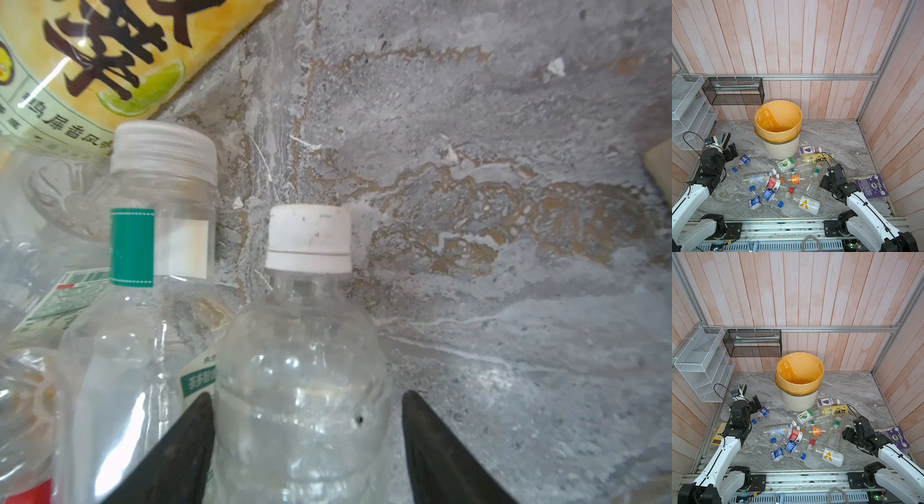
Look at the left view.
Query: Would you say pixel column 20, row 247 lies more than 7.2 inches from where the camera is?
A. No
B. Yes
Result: A. No
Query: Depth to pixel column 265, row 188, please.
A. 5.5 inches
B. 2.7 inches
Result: A. 5.5 inches
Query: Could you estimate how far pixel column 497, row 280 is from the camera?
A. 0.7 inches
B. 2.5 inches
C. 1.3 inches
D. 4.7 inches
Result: D. 4.7 inches
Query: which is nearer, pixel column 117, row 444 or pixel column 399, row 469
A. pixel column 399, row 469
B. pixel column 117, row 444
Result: B. pixel column 117, row 444
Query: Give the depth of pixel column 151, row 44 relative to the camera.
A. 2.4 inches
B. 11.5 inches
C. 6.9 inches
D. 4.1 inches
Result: D. 4.1 inches
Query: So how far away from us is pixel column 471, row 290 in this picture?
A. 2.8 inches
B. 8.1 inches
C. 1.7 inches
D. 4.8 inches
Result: D. 4.8 inches
